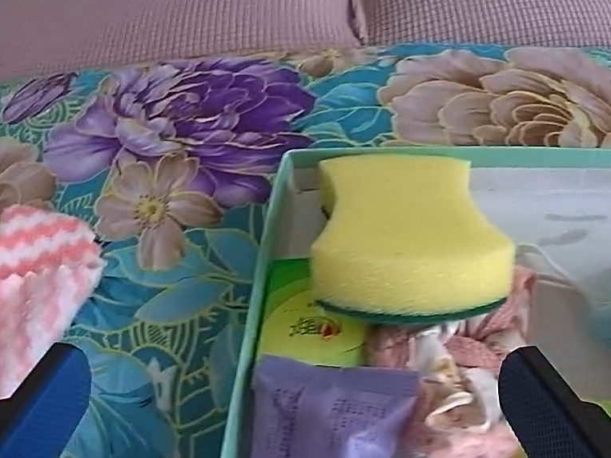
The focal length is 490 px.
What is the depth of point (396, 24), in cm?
43.5
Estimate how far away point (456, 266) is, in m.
0.166
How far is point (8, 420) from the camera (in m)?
0.074
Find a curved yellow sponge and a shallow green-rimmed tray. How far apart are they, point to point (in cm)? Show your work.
Curved yellow sponge: pixel (402, 246), depth ~ 17.4 cm
Shallow green-rimmed tray: pixel (261, 294), depth ~ 21.3 cm
Gap in the image plane ~ 5.8 cm
Depth gap = 21.3 - 17.4 = 3.9 cm
Total distance = sqrt(gap in the image plane**2 + depth gap**2) = sqrt(5.8**2 + 3.9**2) = 7.0 cm
